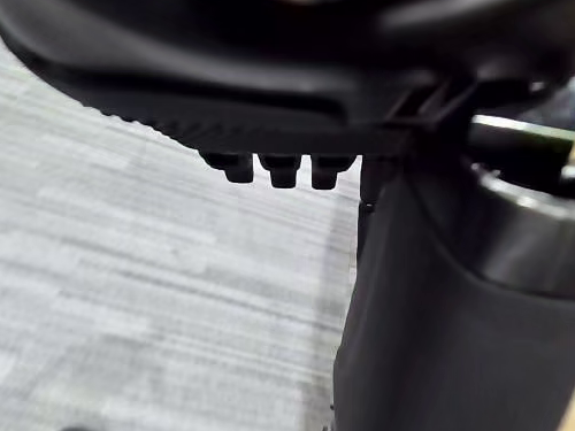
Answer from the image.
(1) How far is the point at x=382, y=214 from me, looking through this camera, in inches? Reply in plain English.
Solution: It's about 2.3in away.
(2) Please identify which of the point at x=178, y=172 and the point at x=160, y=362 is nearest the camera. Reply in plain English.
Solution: The closer one is the point at x=160, y=362.
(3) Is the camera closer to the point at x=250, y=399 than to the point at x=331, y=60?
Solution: No
